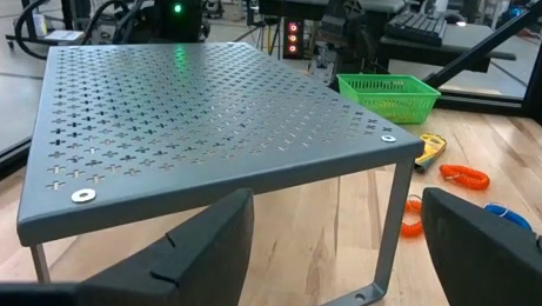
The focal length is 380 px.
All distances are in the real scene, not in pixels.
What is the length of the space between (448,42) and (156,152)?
3.251 ft

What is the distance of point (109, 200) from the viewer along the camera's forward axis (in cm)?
16.9

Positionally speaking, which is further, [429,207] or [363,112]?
[363,112]

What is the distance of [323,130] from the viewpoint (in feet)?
0.78

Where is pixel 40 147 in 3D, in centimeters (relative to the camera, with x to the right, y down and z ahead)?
(-11.6, -0.3, 20.3)

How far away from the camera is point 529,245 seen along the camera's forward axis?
68mm

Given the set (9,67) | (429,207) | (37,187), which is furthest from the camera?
(9,67)

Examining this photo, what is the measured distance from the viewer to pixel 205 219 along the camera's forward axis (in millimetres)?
85

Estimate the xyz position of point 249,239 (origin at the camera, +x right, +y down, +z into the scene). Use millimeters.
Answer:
(-5, 23, 102)

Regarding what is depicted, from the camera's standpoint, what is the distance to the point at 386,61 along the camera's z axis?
1050 mm

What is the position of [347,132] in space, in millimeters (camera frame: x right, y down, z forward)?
(49, -13, 238)

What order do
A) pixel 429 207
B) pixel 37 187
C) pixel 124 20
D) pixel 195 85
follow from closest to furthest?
pixel 429 207
pixel 37 187
pixel 195 85
pixel 124 20

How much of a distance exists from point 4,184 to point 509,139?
0.70 metres

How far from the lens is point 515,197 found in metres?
0.43

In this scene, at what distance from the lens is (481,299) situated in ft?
0.25

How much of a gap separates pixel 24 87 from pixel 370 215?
362.9 centimetres

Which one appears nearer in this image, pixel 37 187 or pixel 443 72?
pixel 37 187

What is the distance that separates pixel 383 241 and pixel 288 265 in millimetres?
91

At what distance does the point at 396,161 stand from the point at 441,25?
3.355 feet

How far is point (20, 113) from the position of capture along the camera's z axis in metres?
2.83

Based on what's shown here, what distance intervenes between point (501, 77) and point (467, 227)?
960 mm

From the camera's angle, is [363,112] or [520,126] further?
[520,126]

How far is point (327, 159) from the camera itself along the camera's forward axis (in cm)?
20.8
